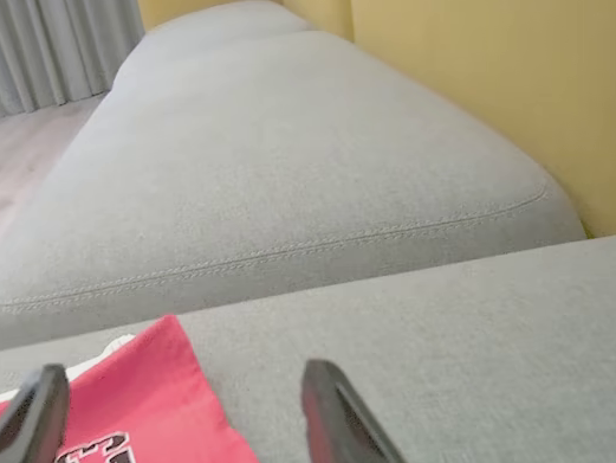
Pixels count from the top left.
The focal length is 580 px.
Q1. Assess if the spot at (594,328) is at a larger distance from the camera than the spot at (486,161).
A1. Nope.

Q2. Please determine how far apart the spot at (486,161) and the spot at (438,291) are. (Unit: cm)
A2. ~26.9cm.

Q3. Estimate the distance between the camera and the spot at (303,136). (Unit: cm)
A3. ~65.6cm.

